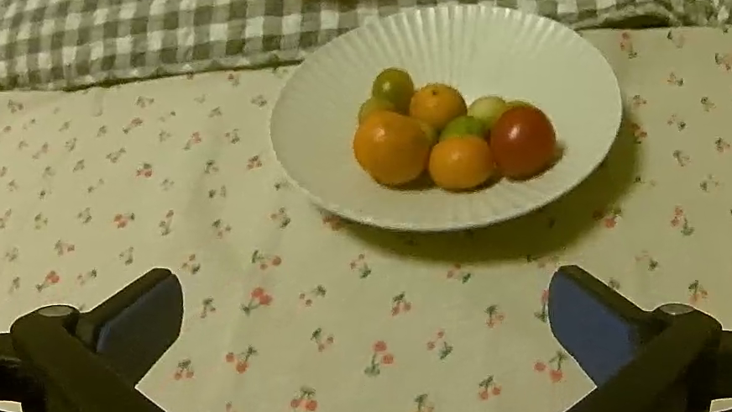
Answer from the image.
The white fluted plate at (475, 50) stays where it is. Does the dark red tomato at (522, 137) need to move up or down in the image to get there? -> up
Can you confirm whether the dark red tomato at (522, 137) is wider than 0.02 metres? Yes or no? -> yes
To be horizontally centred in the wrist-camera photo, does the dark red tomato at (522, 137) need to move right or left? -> left
